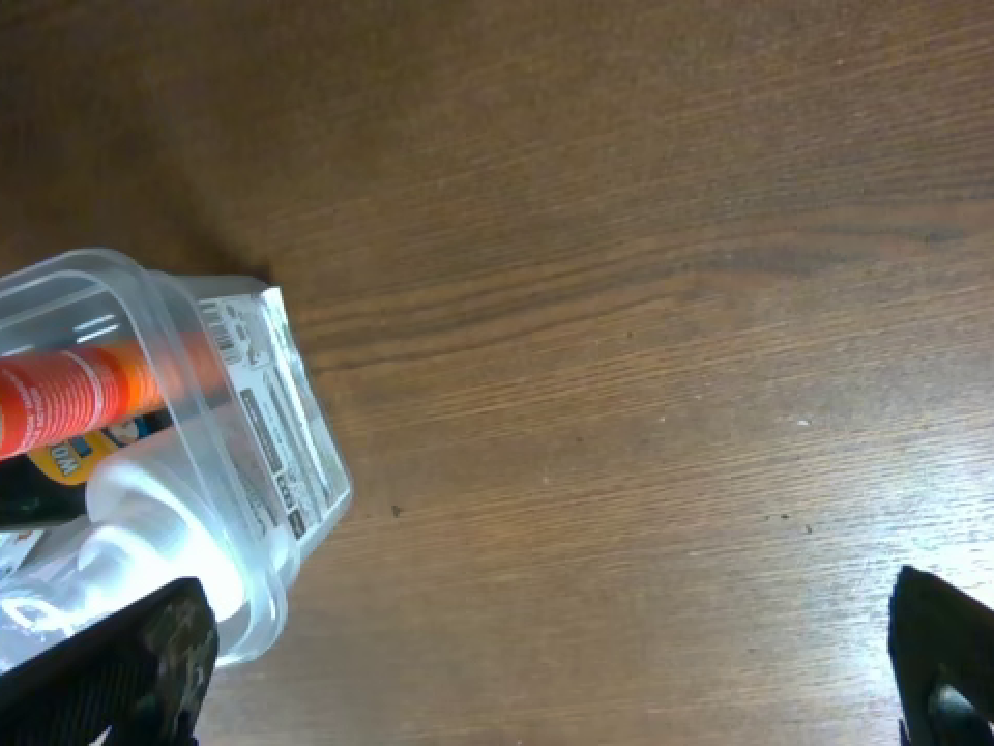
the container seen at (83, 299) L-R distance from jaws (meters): left by 0.139
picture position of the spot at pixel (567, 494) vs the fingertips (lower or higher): higher
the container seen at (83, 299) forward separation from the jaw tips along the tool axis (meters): 0.126
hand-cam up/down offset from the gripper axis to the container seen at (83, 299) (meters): up by 0.005
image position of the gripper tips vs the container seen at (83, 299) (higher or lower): lower
